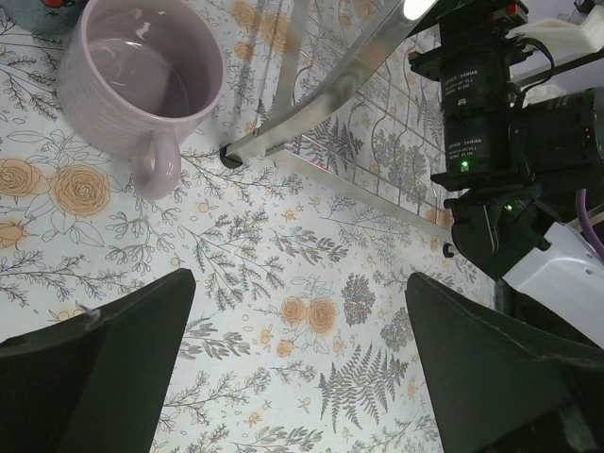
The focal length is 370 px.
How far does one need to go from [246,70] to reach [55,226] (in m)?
0.229

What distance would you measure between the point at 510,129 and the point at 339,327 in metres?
0.263

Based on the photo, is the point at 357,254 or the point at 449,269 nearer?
the point at 357,254

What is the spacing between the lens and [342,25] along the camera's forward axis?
1.521 ft

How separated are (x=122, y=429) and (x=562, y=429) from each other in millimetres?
97

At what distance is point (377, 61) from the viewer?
218mm

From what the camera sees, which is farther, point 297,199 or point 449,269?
point 449,269

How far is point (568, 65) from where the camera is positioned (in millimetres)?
500

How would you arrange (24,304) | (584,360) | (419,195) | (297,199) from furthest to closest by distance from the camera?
(419,195), (297,199), (24,304), (584,360)

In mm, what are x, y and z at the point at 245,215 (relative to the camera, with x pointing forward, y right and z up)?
(357, -57, 15)

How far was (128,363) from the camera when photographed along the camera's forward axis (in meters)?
0.096

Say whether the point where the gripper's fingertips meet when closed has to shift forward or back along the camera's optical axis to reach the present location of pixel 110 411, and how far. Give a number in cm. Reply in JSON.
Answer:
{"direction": "back", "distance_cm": 6.2}

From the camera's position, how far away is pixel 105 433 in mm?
86

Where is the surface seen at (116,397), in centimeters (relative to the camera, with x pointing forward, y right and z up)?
(9.0, -4.7, -4.1)

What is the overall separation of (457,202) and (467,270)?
32.1 centimetres

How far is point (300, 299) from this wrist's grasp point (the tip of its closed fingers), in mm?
247

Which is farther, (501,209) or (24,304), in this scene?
(501,209)

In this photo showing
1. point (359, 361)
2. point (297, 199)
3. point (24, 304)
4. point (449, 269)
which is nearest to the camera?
point (24, 304)

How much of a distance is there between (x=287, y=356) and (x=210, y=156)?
0.695ft

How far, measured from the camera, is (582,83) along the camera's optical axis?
748 millimetres

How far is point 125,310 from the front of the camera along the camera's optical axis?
0.318 ft

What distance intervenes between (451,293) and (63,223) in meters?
0.268

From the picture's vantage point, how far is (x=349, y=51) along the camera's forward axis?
21.9 cm

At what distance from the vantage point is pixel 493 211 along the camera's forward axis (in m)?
0.309

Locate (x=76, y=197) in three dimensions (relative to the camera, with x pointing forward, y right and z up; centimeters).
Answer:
(27.0, -16.9, 2.5)

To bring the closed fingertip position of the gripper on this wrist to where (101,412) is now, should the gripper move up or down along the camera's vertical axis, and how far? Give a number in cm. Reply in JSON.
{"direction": "down", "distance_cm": 2.3}

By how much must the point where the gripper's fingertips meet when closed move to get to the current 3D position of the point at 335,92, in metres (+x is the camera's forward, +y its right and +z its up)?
(0.083, 0.024, 0.107)
